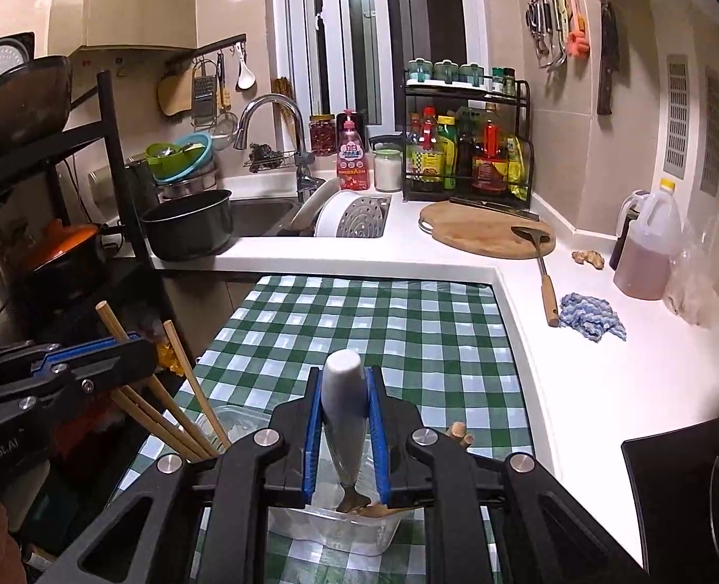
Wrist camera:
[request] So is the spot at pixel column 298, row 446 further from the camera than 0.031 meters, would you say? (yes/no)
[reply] Yes.
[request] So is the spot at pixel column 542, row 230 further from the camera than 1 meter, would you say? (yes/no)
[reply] No.
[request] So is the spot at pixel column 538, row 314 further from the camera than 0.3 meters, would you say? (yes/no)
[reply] Yes.
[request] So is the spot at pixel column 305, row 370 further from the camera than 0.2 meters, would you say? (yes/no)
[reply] Yes.
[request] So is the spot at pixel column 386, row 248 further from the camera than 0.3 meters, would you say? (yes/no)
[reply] Yes.
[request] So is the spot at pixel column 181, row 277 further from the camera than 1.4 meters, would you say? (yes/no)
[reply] No.
